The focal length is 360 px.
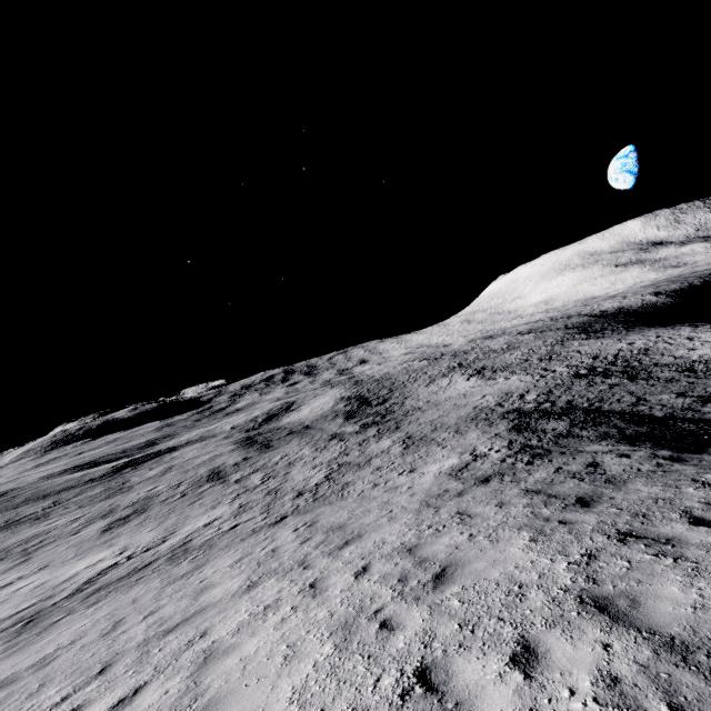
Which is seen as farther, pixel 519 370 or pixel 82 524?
pixel 519 370

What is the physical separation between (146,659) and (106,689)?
690mm

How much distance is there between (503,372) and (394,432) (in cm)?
2499

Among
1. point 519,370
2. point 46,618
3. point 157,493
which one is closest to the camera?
point 46,618

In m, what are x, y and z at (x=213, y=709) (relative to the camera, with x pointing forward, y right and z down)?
(4.40, -1.75, 4.38)

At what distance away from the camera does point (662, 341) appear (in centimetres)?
3931

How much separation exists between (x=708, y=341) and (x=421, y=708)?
4539 centimetres

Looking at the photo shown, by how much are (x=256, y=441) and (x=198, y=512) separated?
23509 millimetres

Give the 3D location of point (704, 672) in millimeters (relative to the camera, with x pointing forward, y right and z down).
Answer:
(2893, 2843, 2581)

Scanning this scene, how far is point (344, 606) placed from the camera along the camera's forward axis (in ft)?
19.5

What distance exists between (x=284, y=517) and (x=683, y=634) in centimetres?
1410

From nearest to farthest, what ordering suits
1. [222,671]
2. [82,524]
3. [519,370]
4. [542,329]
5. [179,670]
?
[222,671] < [179,670] < [82,524] < [519,370] < [542,329]

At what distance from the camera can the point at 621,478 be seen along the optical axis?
912cm

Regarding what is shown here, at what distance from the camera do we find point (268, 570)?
9266mm

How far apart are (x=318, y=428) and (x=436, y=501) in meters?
34.7

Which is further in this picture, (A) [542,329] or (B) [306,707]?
(A) [542,329]

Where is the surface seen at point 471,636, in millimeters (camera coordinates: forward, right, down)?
(4211, 1375, 3323)

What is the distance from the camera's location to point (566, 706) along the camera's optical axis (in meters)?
2.95

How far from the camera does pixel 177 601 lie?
9164 mm

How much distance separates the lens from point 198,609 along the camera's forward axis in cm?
817

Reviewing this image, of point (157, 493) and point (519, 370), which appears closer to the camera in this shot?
point (157, 493)

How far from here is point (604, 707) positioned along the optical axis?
9.31ft

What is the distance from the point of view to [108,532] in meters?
23.1
